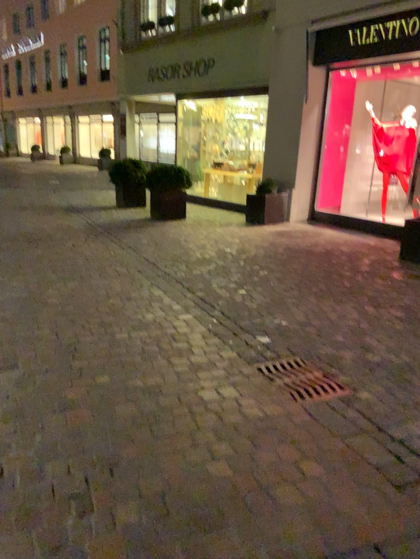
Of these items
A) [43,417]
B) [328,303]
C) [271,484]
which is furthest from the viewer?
[328,303]

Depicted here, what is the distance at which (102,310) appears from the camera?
11.9 feet

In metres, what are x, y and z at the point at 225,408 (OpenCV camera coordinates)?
(0.08, 0.70, 2.39)

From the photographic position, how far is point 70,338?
10.1 feet

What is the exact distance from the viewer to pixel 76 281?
14.0 feet

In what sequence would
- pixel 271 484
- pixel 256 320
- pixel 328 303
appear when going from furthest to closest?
pixel 328 303
pixel 256 320
pixel 271 484

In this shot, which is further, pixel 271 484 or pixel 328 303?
pixel 328 303

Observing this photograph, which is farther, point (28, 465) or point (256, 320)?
point (256, 320)

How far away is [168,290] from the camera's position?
4.23m

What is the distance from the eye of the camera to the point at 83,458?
1907 millimetres

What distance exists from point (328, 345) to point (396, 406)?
2.60 feet

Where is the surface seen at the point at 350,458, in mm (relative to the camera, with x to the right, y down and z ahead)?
(619, 816, 2033)

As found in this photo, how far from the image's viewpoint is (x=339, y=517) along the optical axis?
1688mm

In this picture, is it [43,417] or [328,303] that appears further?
[328,303]

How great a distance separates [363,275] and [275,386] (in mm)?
2660

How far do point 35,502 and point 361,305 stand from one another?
3106 millimetres

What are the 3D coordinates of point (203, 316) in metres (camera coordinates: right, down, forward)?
(-0.05, 0.34, 3.66)

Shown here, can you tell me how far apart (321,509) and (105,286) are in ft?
9.63

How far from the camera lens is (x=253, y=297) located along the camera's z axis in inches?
164

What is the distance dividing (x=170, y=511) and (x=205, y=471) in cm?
26

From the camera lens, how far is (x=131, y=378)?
8.61ft

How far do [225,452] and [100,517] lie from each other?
61 cm

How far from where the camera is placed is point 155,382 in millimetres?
2602
